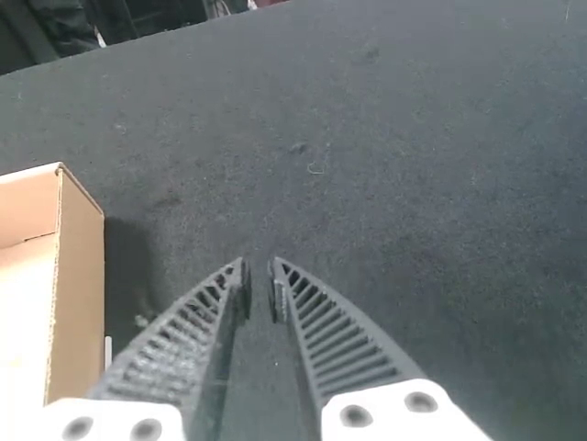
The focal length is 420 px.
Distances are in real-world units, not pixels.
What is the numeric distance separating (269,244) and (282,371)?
71 mm

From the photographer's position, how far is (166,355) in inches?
3.64

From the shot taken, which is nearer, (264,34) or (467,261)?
(467,261)

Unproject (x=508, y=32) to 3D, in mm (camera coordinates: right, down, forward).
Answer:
(168, -140, 319)

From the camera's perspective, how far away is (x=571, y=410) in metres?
0.178

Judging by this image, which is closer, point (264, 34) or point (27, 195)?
point (27, 195)

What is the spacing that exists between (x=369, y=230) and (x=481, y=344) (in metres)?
0.081

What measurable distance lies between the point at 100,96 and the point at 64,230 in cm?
17.8

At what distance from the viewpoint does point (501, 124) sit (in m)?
0.269

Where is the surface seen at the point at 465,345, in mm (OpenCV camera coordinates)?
(84, 62, 199)

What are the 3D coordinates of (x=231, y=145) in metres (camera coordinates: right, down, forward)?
(-0.040, -0.049, 0.292)

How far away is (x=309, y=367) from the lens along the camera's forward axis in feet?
0.301

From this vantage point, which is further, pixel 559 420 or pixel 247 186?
pixel 247 186

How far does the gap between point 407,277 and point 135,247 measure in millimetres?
161

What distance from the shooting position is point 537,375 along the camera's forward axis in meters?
0.187

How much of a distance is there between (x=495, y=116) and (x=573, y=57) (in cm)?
8.4

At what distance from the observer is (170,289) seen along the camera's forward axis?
0.235 m

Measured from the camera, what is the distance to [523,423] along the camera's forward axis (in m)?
0.178

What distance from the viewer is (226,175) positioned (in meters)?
0.277

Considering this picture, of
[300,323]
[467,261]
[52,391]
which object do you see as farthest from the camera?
[467,261]

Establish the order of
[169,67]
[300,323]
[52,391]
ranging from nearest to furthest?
[300,323] → [52,391] → [169,67]

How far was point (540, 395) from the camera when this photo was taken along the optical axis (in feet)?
0.600

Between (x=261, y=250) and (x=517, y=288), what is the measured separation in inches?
5.34
